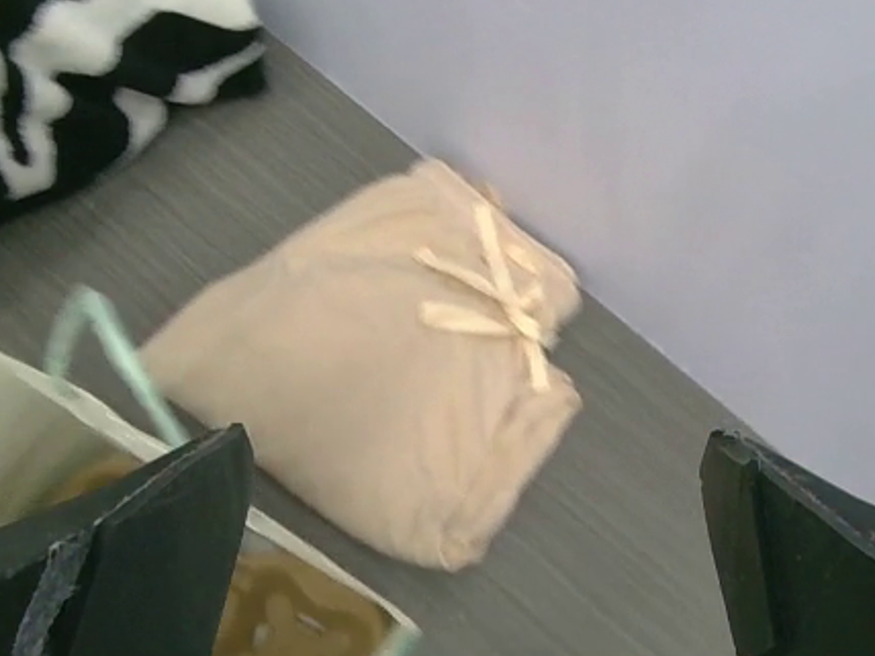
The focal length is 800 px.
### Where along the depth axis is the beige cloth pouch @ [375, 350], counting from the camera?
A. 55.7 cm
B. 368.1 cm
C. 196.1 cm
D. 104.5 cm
A. 55.7 cm

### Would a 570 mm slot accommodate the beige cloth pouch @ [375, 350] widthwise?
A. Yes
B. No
A. Yes

